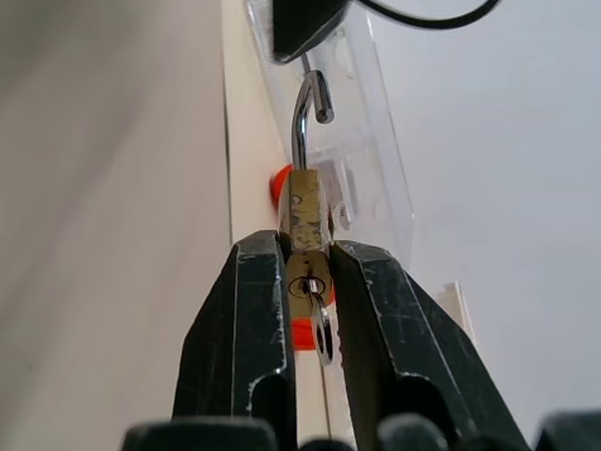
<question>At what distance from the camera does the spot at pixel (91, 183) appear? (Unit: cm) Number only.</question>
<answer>21.7</answer>
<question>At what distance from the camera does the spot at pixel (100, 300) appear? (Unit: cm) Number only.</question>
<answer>20.8</answer>
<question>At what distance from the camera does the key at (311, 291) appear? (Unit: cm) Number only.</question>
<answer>10.0</answer>
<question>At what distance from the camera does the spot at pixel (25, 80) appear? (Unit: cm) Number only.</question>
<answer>18.9</answer>
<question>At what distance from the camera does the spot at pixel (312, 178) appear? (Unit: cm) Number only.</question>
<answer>11.7</answer>
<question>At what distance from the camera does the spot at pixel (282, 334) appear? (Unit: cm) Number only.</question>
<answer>6.5</answer>
